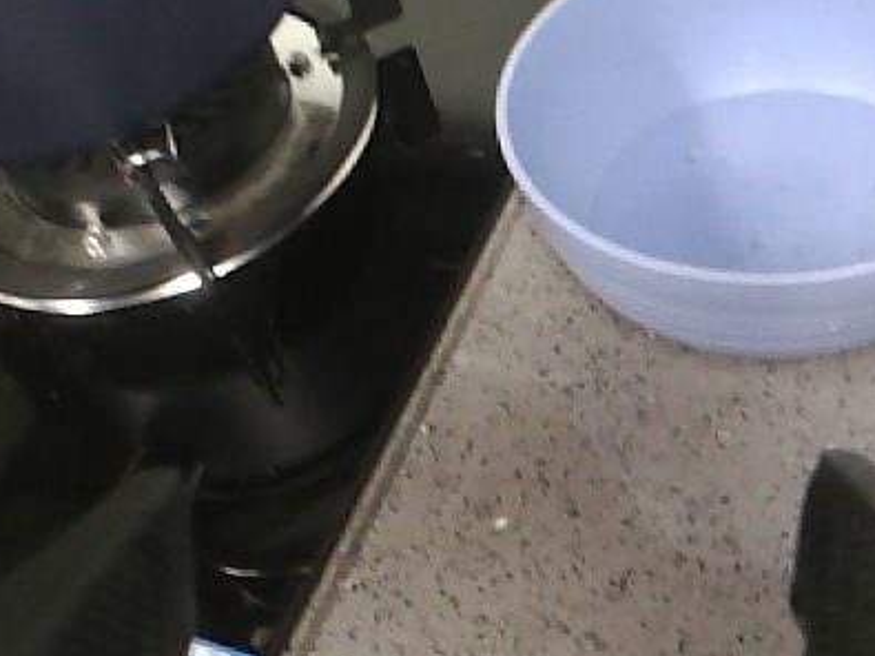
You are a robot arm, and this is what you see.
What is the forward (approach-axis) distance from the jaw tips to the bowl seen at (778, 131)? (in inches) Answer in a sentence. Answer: Only counting the approach direction, the bowl seen at (778, 131) is forward of the fingertip plane by 9.9 inches.
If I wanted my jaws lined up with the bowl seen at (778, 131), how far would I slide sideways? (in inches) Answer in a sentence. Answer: Compared with the fingertips, the bowl seen at (778, 131) sits off to the side by 3.7 inches right.
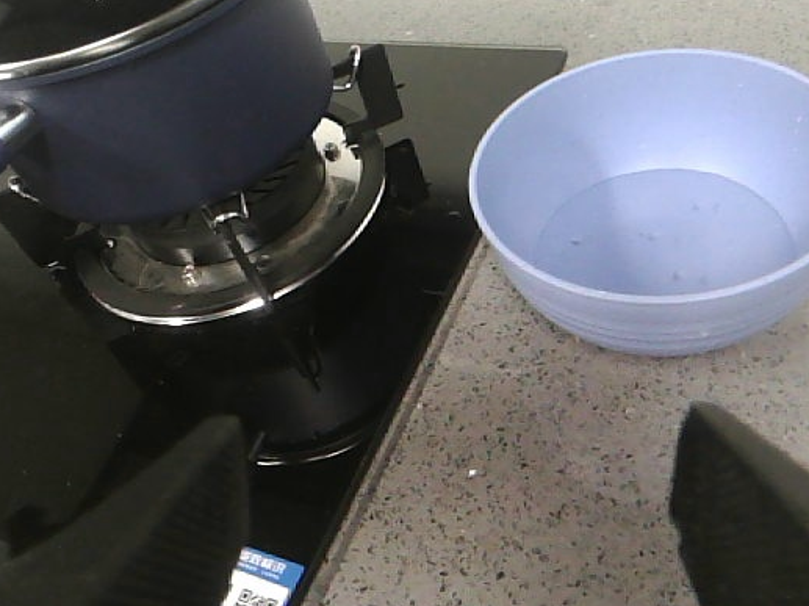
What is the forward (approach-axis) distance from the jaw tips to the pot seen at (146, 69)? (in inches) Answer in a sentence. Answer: Only counting the approach direction, the pot seen at (146, 69) is forward of the fingertip plane by 8.1 inches.
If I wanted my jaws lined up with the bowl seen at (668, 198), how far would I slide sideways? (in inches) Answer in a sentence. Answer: Compared with the fingertips, the bowl seen at (668, 198) sits off to the side by 3.9 inches right.
